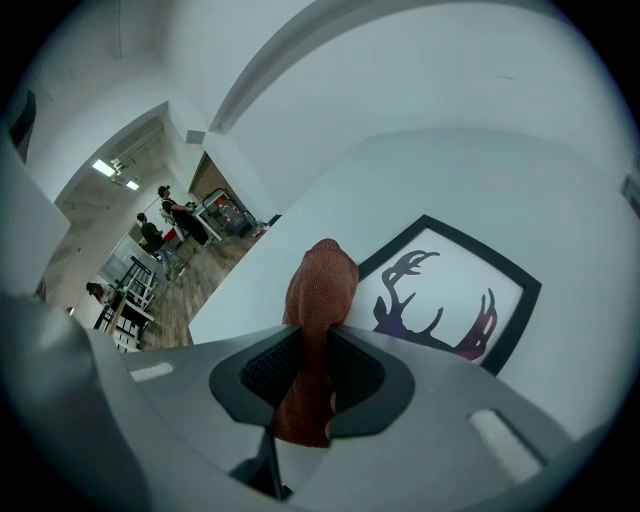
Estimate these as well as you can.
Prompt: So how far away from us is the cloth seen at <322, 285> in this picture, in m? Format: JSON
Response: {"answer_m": 0.105}

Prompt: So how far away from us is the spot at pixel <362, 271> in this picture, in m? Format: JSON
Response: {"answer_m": 0.152}

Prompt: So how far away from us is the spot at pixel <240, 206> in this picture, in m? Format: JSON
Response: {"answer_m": 2.351}

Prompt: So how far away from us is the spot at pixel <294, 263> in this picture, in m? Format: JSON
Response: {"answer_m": 0.210}

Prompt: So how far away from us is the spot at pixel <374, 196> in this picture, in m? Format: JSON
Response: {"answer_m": 0.240}

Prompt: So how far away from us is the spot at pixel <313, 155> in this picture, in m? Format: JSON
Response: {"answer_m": 0.979}

